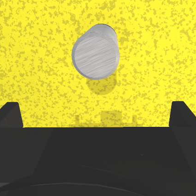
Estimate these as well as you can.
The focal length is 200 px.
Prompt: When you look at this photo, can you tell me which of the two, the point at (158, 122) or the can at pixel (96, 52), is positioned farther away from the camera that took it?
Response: point at (158, 122)

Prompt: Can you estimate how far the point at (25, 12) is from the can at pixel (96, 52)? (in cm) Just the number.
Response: 18.8

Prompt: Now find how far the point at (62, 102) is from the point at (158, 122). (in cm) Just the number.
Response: 19.7

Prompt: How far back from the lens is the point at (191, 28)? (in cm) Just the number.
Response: 31.5

